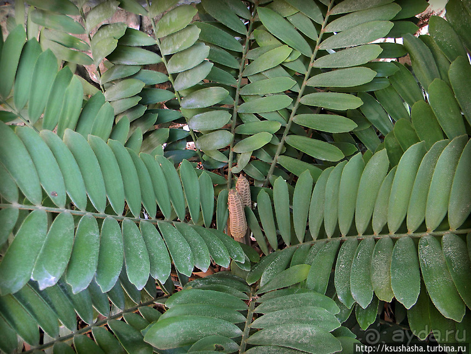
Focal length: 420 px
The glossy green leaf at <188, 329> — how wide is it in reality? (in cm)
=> 3.5 cm
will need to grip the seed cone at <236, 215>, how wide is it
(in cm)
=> 2.9 cm
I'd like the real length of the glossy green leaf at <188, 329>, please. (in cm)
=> 12.1 cm
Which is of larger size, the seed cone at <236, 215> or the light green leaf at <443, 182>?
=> the light green leaf
